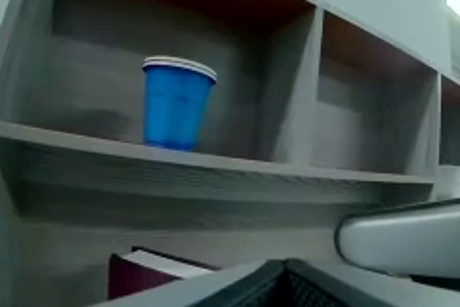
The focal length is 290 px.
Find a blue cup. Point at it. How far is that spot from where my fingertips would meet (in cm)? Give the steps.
Where the fingertips would meet: pixel (294, 257), depth ~ 11.0 cm
Blue cup: pixel (178, 84), depth ~ 25.6 cm
Forward = object depth - fingertip depth = 25.6 - 11.0 = 14.6 cm
Right of the fingertips ~ -9.6 cm
Down from the fingertips ~ -9.1 cm
Distance = sqrt(forward**2 + right**2 + down**2) = sqrt(14.6**2 + (-9.6)**2 + (-9.1)**2) = 19.7 cm
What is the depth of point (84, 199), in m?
0.31
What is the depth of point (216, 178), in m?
0.40
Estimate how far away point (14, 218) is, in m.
0.25
